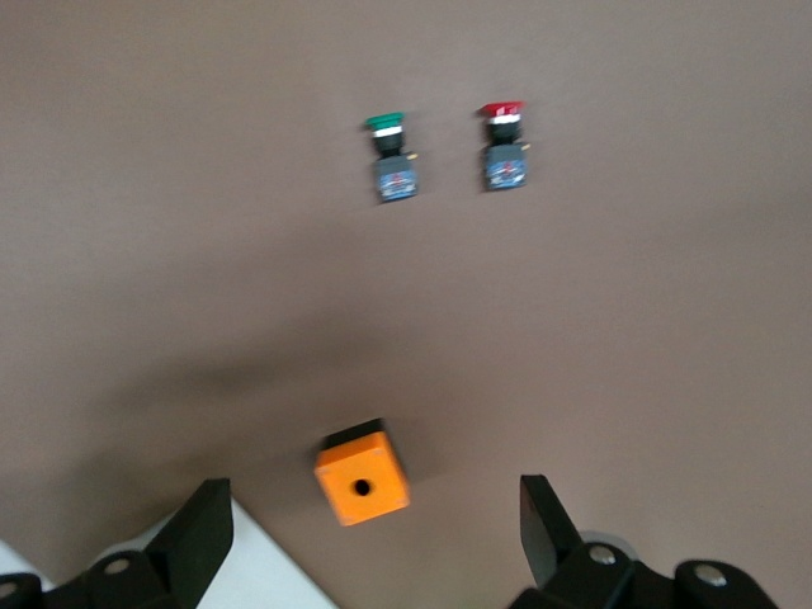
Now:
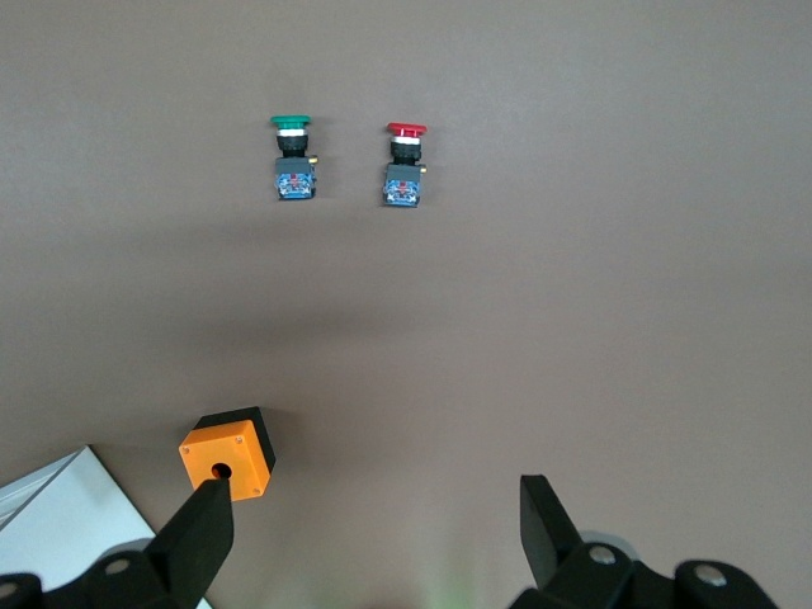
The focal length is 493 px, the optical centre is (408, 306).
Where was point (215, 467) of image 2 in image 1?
[353, 485]
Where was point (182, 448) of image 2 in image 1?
[317, 471]
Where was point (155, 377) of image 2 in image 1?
[275, 404]
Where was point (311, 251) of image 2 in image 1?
[418, 250]
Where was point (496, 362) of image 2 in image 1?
[618, 332]
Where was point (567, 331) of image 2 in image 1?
[688, 289]
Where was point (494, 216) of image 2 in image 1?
[599, 182]
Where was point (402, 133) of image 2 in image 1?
[500, 113]
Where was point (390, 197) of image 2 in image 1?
[494, 180]
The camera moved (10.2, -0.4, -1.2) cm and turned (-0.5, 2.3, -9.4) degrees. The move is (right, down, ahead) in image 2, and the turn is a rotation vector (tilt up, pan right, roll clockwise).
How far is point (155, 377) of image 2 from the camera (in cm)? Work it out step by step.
Same point in image 1: (275, 404)
Lens distortion: small
With the camera's turn undone = (275, 404) rotated by (0.5, -2.3, 9.4) degrees = (240, 376)
Shift in x = 240 - 155 = 85 px
Pixels from centre = 240 - 408 = -168 px
Depth = (focal length * move right - pixels from centre * move ahead) / shift = (493 * 10.2 - (-168) * (-1.2)) / 85 = (5028.6 - 201.6) / 85 = 4827 / 85 = 56.8 cm
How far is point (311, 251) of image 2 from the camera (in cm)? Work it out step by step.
Same point in image 1: (418, 250)
Lens distortion: small
With the camera's turn undone = (418, 250) rotated by (0.5, -2.3, 9.4) degrees = (408, 246)
Shift in x = 408 - 311 = 97 px
Pixels from centre = 408 - 408 = 0 px
Depth = (focal length * move right - pixels from centre * move ahead) / shift = (493 * 10.2 - 0 * (-1.2)) / 97 = (5028.6 - 0) / 97 = 5028.6 / 97 = 51.8 cm
